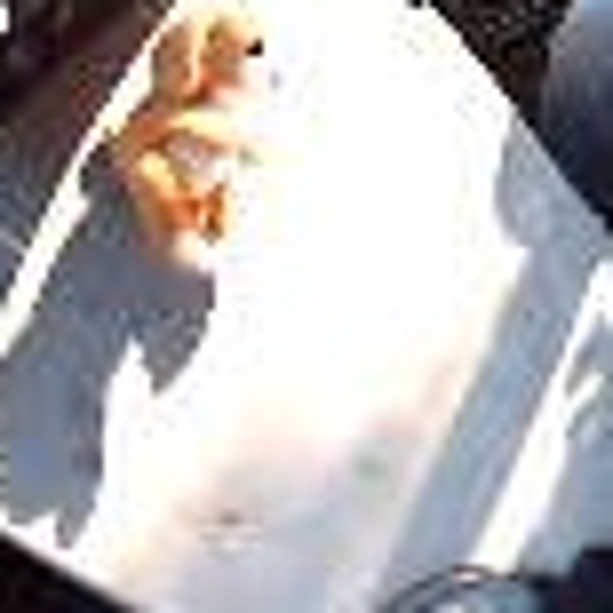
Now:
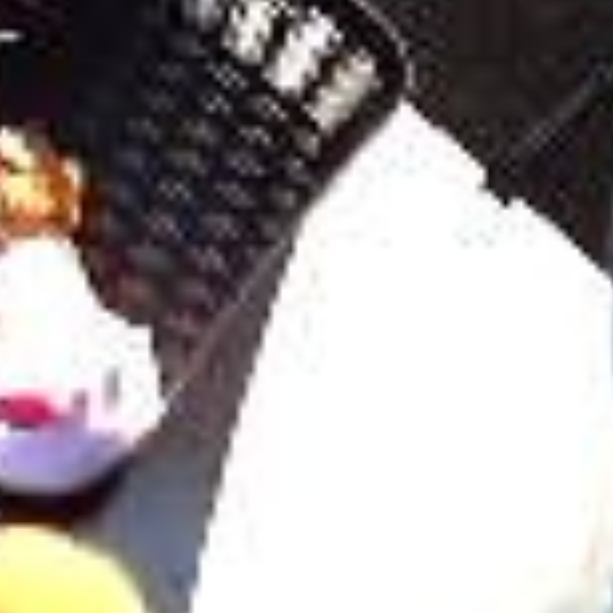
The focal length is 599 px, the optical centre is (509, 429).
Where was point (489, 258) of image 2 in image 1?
[389, 62]
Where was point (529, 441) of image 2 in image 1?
[384, 235]
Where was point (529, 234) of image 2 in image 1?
[427, 36]
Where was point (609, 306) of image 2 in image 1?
[501, 132]
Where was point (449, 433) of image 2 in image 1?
[298, 202]
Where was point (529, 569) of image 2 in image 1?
[361, 371]
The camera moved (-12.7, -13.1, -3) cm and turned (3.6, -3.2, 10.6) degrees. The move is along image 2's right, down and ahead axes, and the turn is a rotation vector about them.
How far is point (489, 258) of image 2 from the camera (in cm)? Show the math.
Same point in image 1: (389, 62)
Lens distortion: too large to triangulate
Depth by eye ~ 51.9 cm
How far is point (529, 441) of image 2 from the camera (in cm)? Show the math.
Same point in image 1: (384, 235)
Lens distortion: too large to triangulate
Depth by eye ~ 55.7 cm
